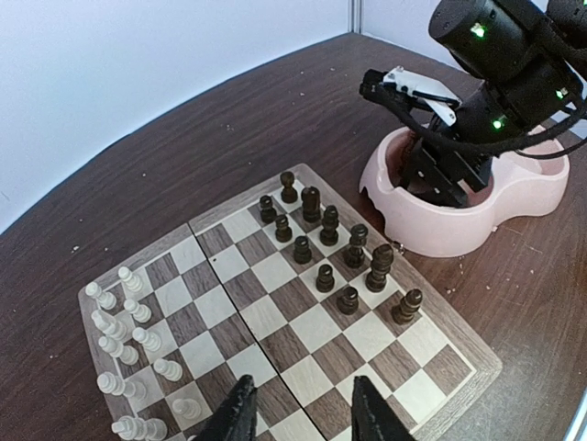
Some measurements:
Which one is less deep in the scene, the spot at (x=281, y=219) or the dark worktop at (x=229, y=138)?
I'd say the spot at (x=281, y=219).
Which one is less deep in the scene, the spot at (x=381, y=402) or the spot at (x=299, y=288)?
I'd say the spot at (x=381, y=402).
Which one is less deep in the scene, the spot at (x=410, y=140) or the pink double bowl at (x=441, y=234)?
I'd say the pink double bowl at (x=441, y=234).
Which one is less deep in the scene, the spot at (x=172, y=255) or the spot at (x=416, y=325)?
I'd say the spot at (x=416, y=325).
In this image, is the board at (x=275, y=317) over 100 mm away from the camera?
Yes.
